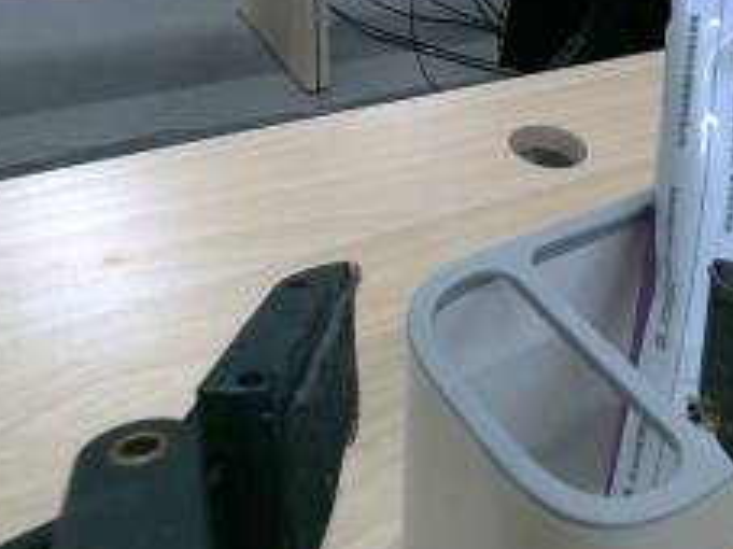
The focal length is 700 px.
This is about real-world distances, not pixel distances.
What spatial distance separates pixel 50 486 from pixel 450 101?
32.2 cm

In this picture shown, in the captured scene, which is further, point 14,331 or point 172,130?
point 172,130

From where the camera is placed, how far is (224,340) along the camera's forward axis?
306 millimetres

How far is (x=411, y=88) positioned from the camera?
5.736 ft

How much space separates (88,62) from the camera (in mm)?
1820

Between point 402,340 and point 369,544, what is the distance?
92 mm

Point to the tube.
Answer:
(731, 117)

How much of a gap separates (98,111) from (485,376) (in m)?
1.640

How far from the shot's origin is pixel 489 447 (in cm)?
13.3

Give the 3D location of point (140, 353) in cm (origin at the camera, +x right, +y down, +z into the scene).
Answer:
(-8.9, 3.2, 30.0)

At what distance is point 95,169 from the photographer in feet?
1.298

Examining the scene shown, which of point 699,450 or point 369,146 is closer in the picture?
point 699,450

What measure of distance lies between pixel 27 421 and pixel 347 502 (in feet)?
0.397

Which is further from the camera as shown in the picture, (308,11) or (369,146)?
(308,11)

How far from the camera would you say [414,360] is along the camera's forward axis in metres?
0.155

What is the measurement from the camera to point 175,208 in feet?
1.223

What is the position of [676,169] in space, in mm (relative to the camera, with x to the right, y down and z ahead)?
(81, -28, 173)

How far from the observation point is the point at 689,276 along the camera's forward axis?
0.178 m
